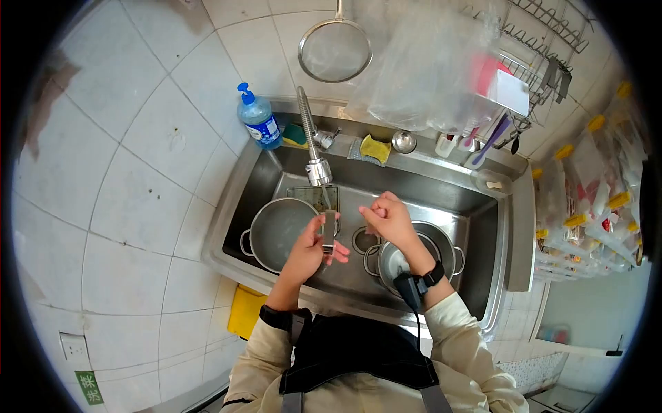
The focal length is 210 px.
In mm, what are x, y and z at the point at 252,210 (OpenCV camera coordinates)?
(-313, 9, 762)

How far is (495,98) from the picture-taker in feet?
0.957

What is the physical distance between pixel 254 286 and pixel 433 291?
47.5cm

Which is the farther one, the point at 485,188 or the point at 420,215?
the point at 420,215

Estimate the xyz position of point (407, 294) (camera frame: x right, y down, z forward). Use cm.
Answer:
(12.9, 15.4, 34.3)

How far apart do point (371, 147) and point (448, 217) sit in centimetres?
45.0

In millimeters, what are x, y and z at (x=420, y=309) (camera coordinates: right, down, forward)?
(154, 183, 331)

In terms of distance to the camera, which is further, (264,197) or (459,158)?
(264,197)

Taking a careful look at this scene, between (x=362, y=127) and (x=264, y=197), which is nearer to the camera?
(x=362, y=127)

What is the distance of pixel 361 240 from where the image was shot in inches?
32.50

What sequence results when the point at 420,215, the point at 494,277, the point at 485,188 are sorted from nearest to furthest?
the point at 494,277, the point at 485,188, the point at 420,215

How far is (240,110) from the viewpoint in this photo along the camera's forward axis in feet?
1.753

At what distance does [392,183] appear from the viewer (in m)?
0.766

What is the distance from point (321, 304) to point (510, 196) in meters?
0.708

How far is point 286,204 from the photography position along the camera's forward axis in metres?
0.638

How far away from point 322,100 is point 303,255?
507mm

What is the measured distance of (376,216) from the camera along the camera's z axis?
38.6 cm

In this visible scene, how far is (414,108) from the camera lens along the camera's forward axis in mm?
384

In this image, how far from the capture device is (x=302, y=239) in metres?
0.343

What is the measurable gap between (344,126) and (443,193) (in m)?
0.416

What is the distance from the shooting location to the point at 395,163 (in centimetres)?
63.8

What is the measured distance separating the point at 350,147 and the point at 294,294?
0.488m

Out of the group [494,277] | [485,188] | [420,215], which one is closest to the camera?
[494,277]
